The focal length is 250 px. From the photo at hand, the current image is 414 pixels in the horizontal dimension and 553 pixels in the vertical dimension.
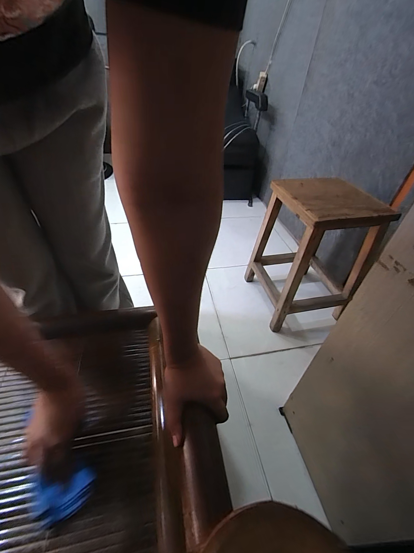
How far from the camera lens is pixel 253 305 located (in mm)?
1118

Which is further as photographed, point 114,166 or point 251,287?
point 251,287

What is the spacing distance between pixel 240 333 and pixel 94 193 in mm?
826

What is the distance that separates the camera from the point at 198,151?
0.193 metres

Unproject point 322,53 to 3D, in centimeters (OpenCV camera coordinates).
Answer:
(48.4, -93.2, 102.4)

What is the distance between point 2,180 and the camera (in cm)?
41.4

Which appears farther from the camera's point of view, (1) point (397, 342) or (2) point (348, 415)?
(2) point (348, 415)

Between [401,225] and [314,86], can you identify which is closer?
[401,225]

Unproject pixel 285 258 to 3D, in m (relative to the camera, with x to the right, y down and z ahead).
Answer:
(0.363, -0.084, 1.136)

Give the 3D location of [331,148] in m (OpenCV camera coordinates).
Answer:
(0.535, -0.548, 1.051)

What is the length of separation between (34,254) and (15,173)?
0.497ft

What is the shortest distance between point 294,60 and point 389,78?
2.146ft

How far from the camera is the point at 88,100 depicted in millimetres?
400

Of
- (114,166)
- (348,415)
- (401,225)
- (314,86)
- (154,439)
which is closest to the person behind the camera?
(114,166)

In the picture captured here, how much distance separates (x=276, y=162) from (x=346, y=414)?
53.18 inches

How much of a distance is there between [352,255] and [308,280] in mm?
274

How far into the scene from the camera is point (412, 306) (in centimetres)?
35.1

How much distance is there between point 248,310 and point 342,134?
812 millimetres

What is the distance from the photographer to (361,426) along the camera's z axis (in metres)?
0.449

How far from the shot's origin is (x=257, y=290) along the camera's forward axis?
1.136 m

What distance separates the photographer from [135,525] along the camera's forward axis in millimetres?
338

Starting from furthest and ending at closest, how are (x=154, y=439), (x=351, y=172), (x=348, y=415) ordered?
(x=351, y=172), (x=348, y=415), (x=154, y=439)

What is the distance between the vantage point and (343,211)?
0.698m
